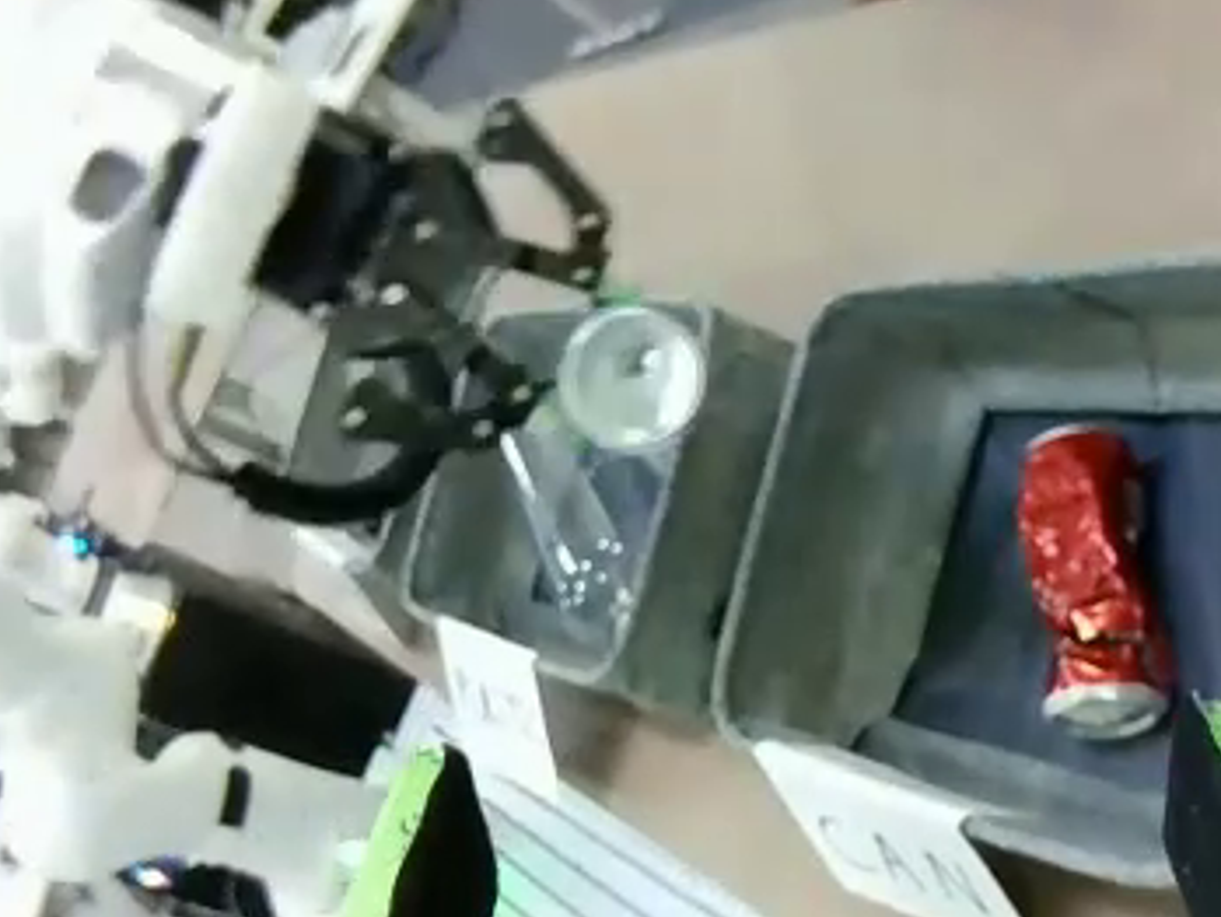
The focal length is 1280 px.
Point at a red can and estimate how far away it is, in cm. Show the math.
Position in the image: (1086, 579)
Edges: (1069, 425), (1114, 736)
Apparent size = sqrt((1114 - 1069)^2 + (736 - 425)^2) = 314 px
Real size ≈ 13.2 cm
Depth = focal length * real size / apparent size = 1280 * 13.2 / 314 = 53.8 cm
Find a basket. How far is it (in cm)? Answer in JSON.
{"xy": [872, 484], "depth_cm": 62.9}
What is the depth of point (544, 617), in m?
0.88
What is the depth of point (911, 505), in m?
0.64
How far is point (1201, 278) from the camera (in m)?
0.45
